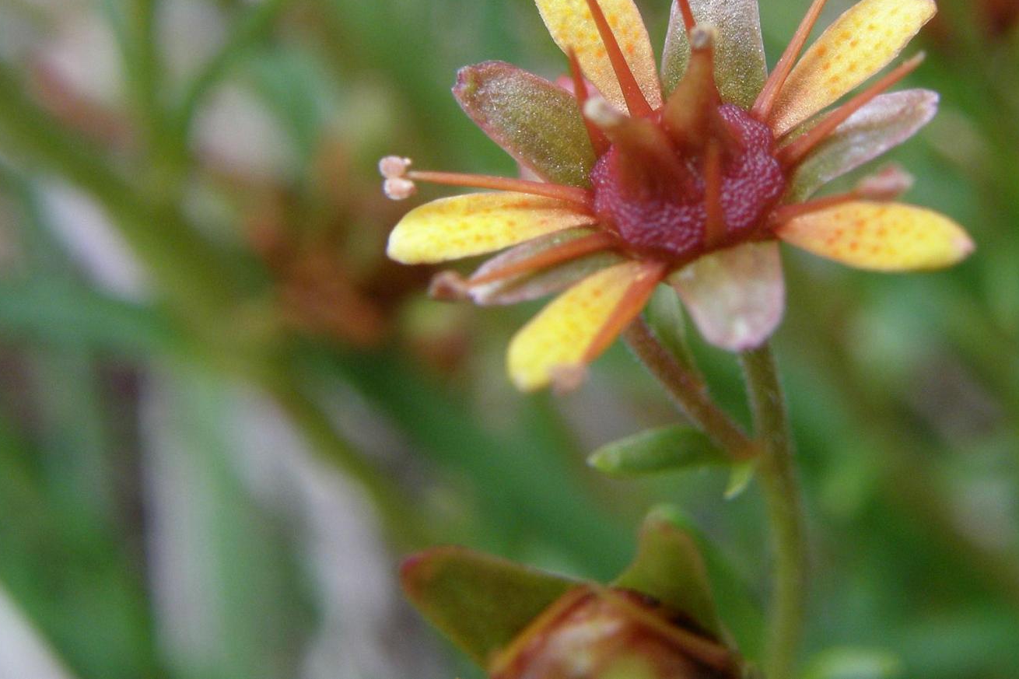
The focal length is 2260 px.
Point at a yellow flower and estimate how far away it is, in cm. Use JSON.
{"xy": [675, 158], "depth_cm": 5.3}
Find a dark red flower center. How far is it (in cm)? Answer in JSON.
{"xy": [687, 190], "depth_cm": 5.2}
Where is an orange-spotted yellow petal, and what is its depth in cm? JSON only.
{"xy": [477, 225], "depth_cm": 5.1}
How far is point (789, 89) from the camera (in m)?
0.054
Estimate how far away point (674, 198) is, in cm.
5.2
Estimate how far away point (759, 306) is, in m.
0.049
